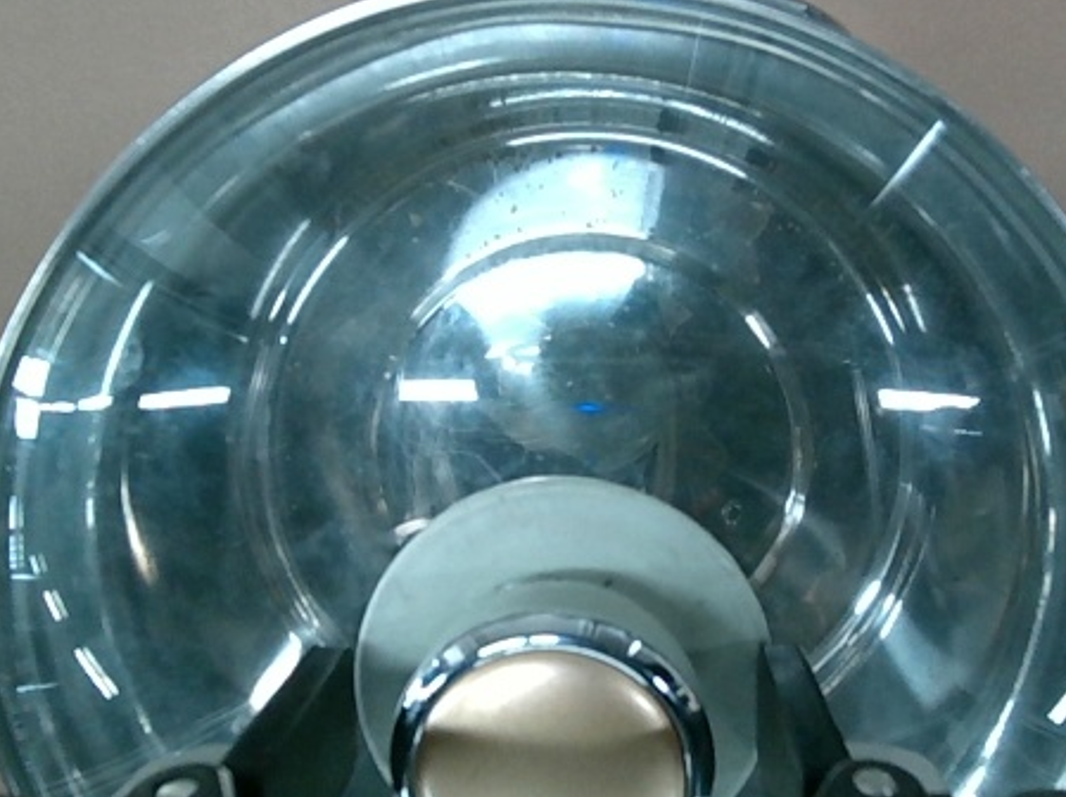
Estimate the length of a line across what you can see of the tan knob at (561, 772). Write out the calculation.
Real size ≈ 3.8 cm
Opposite edges: (409, 772), (684, 772)
Size in the image = 684 − 409 = 275 px
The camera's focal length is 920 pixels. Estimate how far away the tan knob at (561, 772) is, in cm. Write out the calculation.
Distance = focal length × real size / size in the image = 920 × 3.8 / 275 = 12.7 cm
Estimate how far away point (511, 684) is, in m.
0.127
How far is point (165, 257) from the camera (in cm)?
18.6
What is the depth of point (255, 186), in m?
0.185
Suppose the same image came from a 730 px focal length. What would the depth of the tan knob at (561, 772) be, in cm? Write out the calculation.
Distance = focal length × real size / size in the image = 730 × 3.8 / 275 = 10.1 cm
